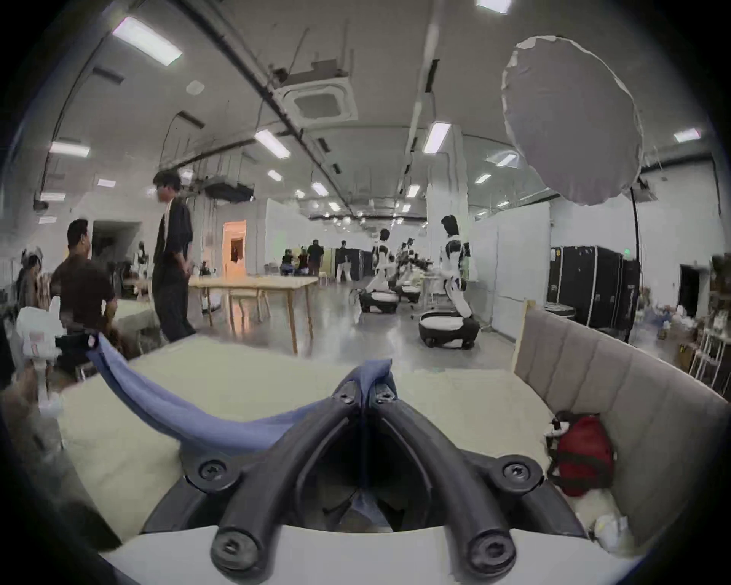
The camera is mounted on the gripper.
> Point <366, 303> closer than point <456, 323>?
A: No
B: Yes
A
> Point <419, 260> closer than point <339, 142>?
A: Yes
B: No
A
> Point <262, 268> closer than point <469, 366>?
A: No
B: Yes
A
